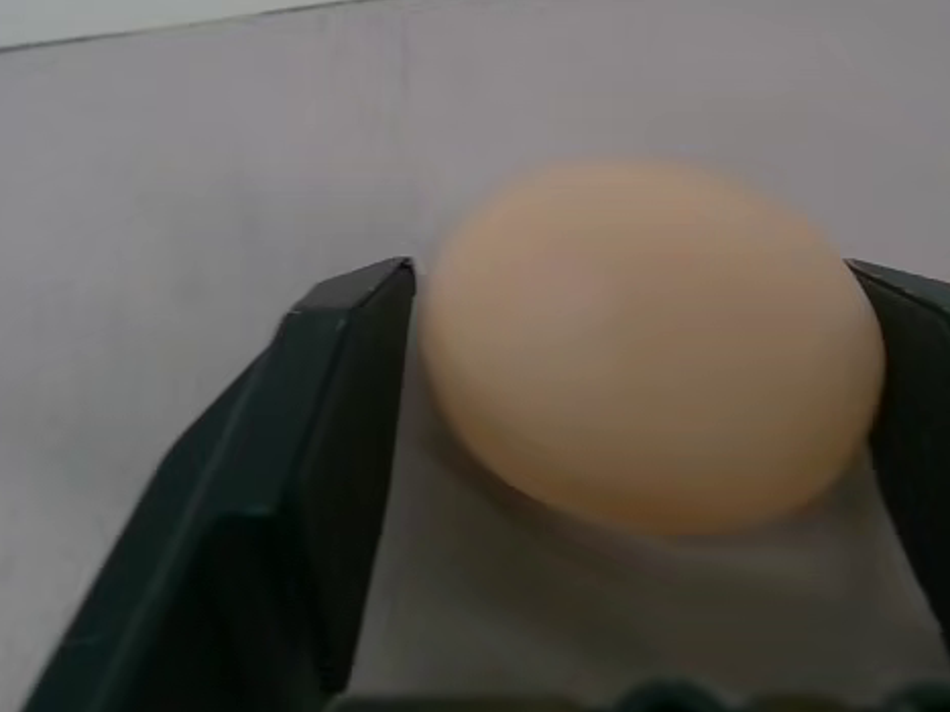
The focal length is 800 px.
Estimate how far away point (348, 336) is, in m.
0.07
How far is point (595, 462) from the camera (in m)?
0.08
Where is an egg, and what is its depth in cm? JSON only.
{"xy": [654, 352], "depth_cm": 7.6}
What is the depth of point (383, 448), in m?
0.08
